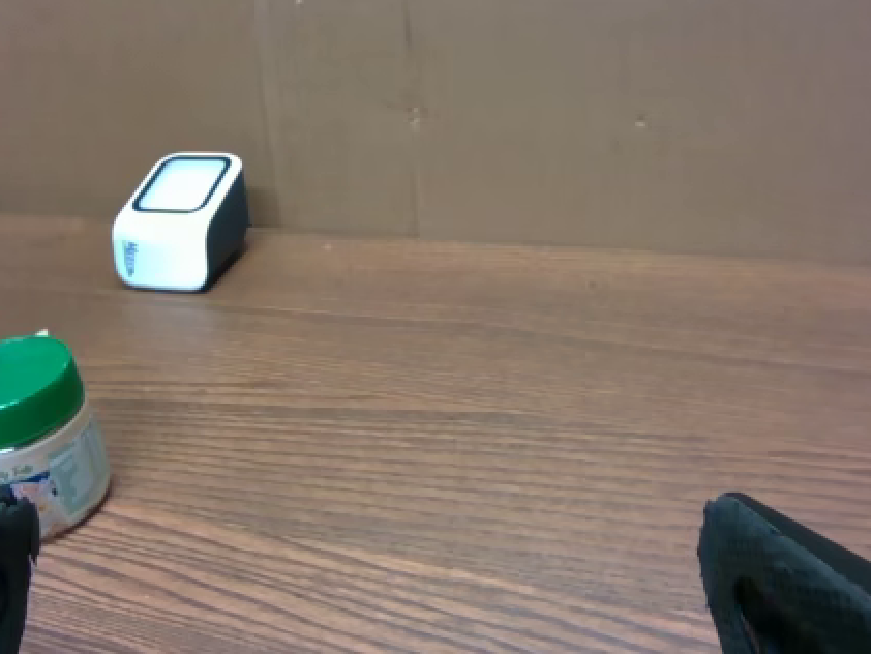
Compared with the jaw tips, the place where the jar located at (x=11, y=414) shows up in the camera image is higher.
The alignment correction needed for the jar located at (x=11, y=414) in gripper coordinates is 6.6 inches to the left and 4.3 inches down.
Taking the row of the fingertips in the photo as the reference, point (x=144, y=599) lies below it.
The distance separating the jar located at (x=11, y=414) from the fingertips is 10.4 inches.
